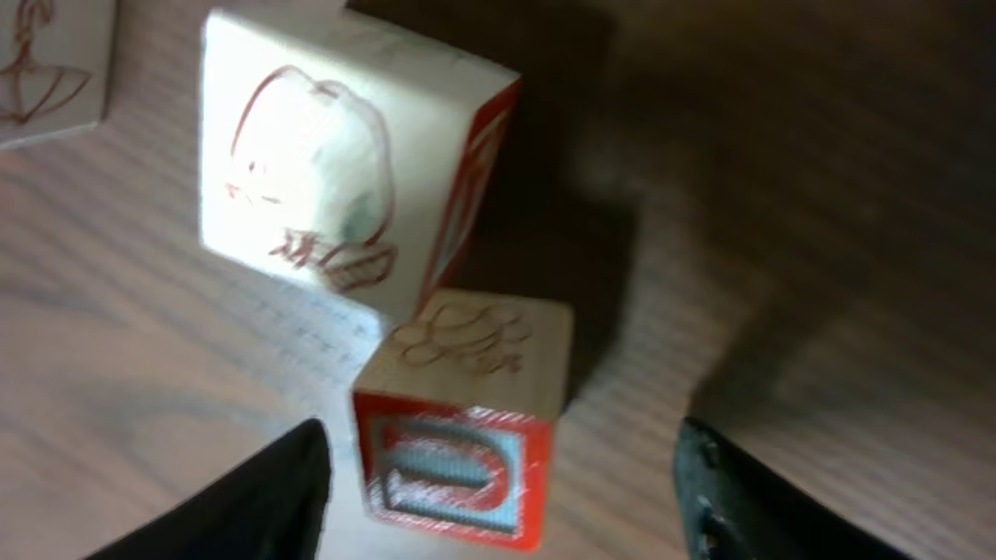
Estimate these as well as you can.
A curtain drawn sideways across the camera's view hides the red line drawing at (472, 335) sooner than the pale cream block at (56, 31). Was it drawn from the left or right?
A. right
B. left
A
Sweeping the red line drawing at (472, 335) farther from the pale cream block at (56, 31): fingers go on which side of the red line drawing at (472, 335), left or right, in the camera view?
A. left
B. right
A
